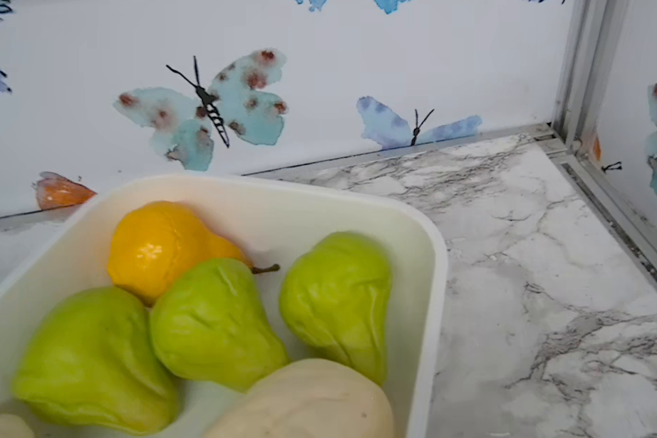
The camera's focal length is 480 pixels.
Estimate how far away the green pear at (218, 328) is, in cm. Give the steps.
Actual size ~ 6.3 cm
Edges: (157, 355), (264, 309)
Size in pixels = sqrt((264 - 157)**2 + (355 - 309)**2) = 116 px
Depth = focal length * actual size / size in pixels = 480 * 6.3 / 116 = 26.1 cm
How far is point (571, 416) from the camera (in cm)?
28.2
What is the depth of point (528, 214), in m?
0.407
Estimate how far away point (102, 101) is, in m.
0.418
